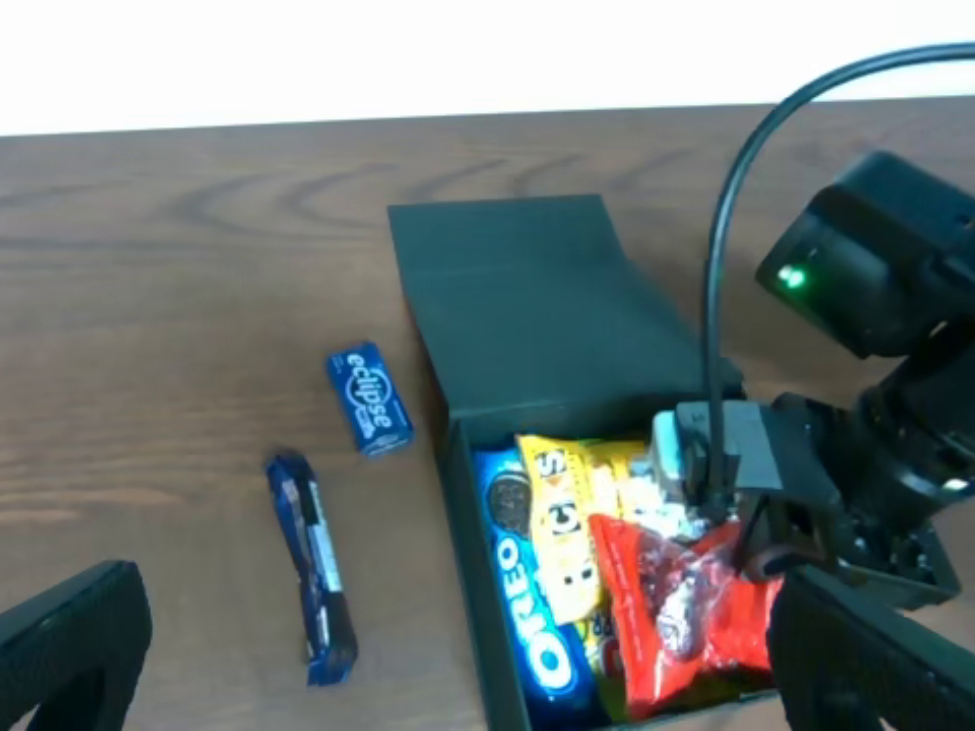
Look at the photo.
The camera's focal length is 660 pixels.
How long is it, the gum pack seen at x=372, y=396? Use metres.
It's about 0.08 m long.
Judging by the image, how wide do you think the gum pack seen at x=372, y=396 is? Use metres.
0.04 m, roughly.
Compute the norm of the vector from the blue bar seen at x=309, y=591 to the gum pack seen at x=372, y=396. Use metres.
That's roughly 0.14 m.
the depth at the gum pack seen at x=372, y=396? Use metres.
The camera is 0.46 m from the gum pack seen at x=372, y=396.
